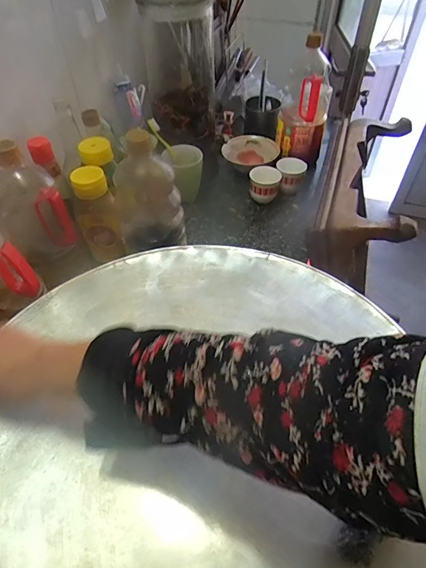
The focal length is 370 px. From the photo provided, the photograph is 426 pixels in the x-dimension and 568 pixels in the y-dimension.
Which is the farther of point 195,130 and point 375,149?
point 375,149

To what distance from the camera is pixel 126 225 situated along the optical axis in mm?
615

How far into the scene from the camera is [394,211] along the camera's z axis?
2.56m

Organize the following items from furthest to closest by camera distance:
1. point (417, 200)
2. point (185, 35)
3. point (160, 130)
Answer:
point (417, 200) → point (185, 35) → point (160, 130)

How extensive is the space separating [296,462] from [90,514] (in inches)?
10.34

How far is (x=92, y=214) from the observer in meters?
0.63

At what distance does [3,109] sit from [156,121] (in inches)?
12.60

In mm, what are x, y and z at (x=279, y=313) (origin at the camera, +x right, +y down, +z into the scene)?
(92, 41, 512)

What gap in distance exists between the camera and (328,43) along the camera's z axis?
5.109 feet

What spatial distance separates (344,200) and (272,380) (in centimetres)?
63.4

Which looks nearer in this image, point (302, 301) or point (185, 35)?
point (302, 301)

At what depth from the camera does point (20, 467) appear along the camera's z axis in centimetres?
38.9

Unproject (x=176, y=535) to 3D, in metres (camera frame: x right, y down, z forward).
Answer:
(-0.034, 0.235, 0.346)

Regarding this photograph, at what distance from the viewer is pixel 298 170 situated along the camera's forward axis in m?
0.95

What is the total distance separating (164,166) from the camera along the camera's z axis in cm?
56.6

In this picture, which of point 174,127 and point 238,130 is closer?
point 174,127

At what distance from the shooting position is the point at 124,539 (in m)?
0.35

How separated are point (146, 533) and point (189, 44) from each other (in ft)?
3.35

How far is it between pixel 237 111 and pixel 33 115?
0.66 metres

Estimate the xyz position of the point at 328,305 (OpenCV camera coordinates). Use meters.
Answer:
(0.163, 0.031, 0.523)

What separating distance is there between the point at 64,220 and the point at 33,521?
0.41 m

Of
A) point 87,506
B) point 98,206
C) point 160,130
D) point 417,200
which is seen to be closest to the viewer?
point 87,506

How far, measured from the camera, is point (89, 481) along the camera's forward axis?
379 millimetres
